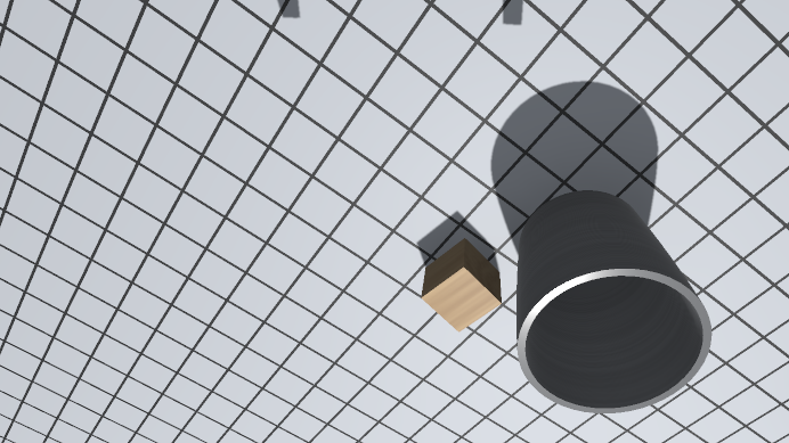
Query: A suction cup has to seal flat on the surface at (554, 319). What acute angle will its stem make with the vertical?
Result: About 85 deg
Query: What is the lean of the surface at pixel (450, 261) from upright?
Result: About 0 deg
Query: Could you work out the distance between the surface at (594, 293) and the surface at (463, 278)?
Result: About 73 mm
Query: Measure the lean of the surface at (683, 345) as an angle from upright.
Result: About 2 deg
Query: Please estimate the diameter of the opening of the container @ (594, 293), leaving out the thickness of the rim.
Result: About 64 mm
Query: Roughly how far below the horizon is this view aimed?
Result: About 61 deg
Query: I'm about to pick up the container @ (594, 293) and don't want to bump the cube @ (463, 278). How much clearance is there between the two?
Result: About 9 mm
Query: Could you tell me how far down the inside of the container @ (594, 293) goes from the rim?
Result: About 71 mm
